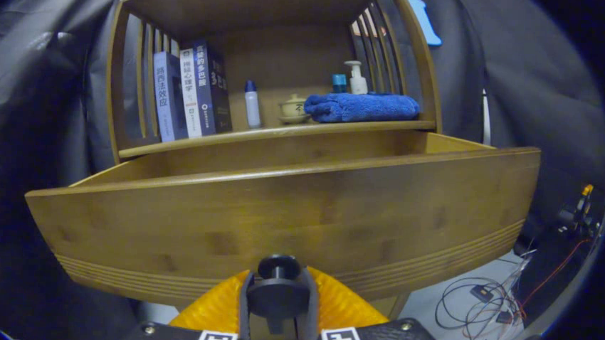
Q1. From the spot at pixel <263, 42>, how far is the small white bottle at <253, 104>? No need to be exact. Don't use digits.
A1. Two hundred sixty-nine millimetres

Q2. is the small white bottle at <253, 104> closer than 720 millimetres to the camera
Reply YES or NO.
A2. YES

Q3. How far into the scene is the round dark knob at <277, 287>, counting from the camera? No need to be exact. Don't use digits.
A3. One hundred eight millimetres

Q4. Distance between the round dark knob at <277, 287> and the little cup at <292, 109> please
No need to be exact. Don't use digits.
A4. Five hundred twenty-three millimetres

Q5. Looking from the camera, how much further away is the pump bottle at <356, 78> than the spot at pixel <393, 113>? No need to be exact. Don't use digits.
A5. Two hundred seventeen millimetres

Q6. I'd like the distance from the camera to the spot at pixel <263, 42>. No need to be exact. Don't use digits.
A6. Six hundred sixteen millimetres

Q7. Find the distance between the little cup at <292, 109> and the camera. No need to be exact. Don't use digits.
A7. Five hundred seventy-one millimetres

